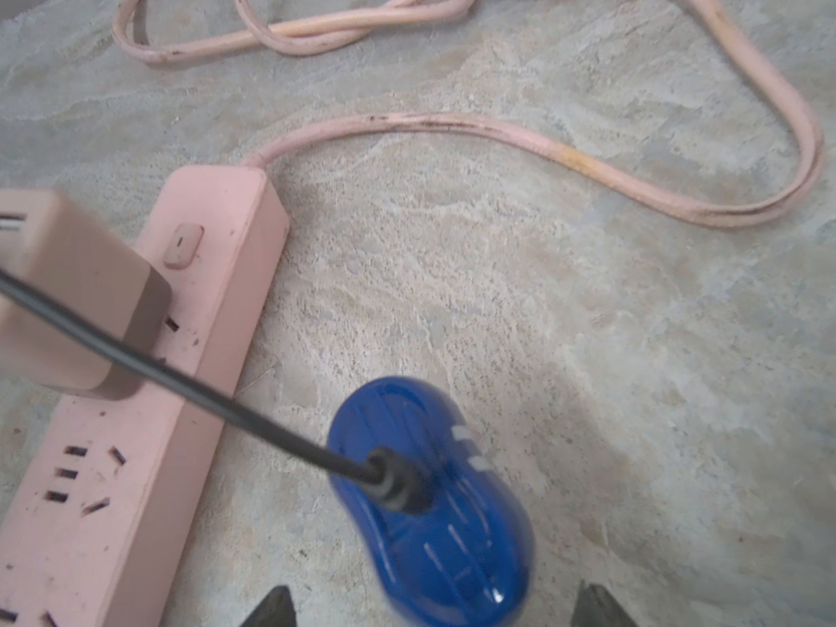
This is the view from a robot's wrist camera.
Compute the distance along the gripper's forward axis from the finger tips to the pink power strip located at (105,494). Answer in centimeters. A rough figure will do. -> In the pointing direction, the distance still to close between the jaws and the pink power strip located at (105,494) is 4 cm.
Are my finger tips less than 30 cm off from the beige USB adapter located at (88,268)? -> Yes
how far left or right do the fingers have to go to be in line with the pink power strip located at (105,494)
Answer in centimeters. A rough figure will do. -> The off-center distance of the pink power strip located at (105,494) from the gripper centerline is 10 cm to the left.
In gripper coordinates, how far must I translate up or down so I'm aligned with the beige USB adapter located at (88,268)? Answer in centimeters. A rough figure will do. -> For the arm to point straight at the beige USB adapter located at (88,268), its up/down shift in the tool frame is 5 cm up.
